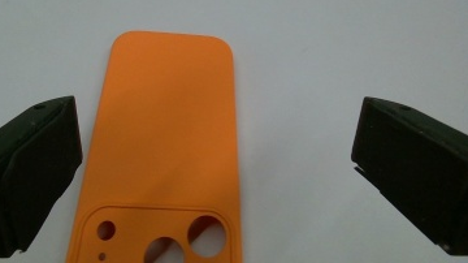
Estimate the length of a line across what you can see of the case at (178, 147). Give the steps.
True size ~ 7.4 cm
Edges: (91, 147), (237, 147)
Size in pixels = 237 - 91 = 146 px
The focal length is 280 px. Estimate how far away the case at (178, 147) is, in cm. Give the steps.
Depth = focal length * true size / size in pixels = 280 * 7.4 / 146 = 14.2 cm
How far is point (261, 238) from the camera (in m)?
0.140
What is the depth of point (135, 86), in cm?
16.1
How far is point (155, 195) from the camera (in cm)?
13.3
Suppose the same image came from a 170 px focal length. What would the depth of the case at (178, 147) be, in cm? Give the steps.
Depth = focal length * true size / size in pixels = 170 * 7.4 / 146 = 8.6 cm
